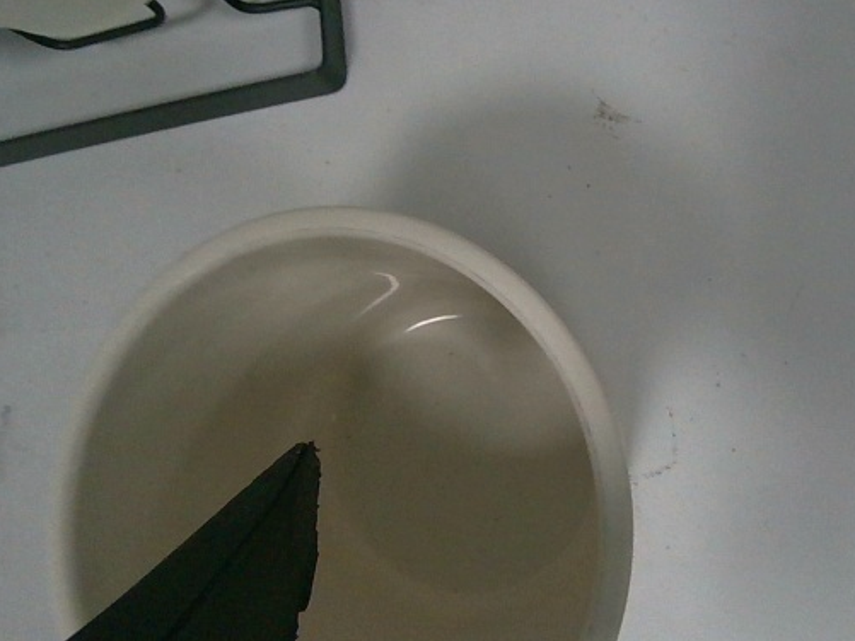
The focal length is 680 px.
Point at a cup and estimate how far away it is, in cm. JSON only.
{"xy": [362, 333], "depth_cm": 18.6}
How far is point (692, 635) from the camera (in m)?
0.173
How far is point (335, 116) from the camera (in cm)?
20.7
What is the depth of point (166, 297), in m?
0.115
